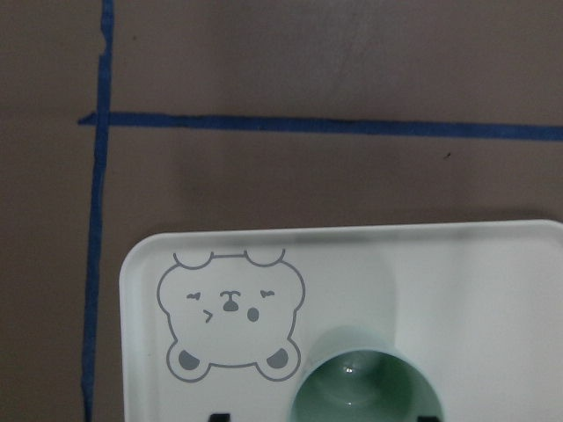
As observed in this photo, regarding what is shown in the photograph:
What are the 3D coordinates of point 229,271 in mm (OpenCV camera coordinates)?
(-37, 42, 279)

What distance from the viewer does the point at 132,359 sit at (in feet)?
0.92

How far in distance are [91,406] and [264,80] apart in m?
0.26

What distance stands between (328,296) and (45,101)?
244 mm

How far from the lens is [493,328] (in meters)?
0.27

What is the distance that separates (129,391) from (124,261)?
0.09 metres

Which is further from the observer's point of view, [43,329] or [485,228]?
[43,329]

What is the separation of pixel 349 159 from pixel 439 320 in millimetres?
123

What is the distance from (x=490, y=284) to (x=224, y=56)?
0.24 metres

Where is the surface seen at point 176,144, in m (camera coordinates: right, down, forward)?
(-0.074, -0.046, 0.285)

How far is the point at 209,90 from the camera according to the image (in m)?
0.28

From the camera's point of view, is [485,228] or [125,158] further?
[125,158]

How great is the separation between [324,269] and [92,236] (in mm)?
164

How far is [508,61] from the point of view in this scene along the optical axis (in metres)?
0.27

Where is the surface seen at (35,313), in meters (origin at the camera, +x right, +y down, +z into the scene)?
(-0.177, 0.074, 0.291)

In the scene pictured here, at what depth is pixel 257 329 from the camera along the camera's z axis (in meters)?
0.28

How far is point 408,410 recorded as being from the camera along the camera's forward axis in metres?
0.27

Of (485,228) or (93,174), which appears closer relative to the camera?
(485,228)

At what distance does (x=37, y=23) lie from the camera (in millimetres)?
292

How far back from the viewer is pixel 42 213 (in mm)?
291

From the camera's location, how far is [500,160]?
0.27 meters
